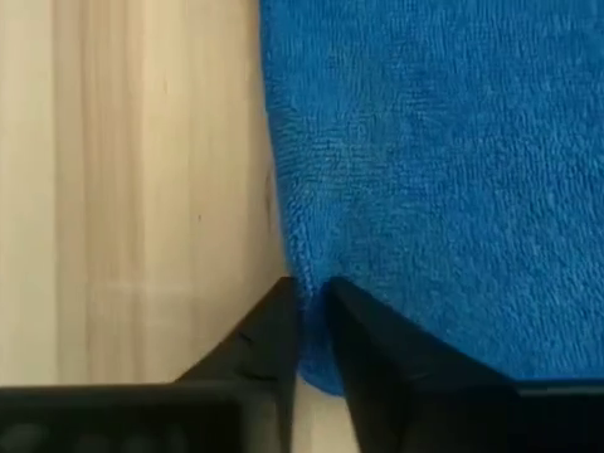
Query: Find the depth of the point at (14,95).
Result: That's 0.116 m.
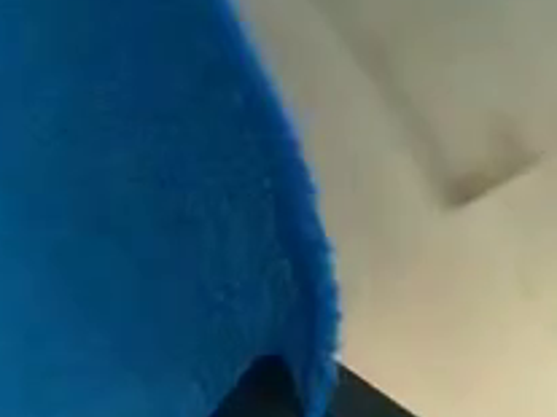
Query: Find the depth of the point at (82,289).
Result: That's 0.147 m.
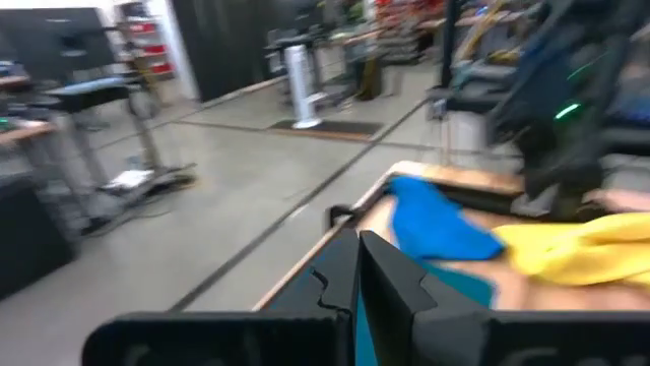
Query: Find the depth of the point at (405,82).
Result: That's 5.221 m.
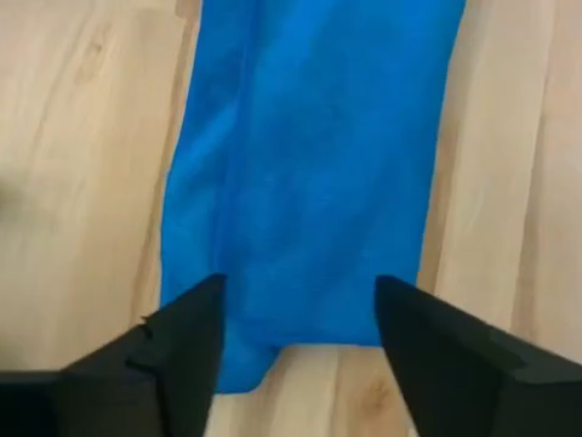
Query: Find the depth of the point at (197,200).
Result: That's 0.177 m.
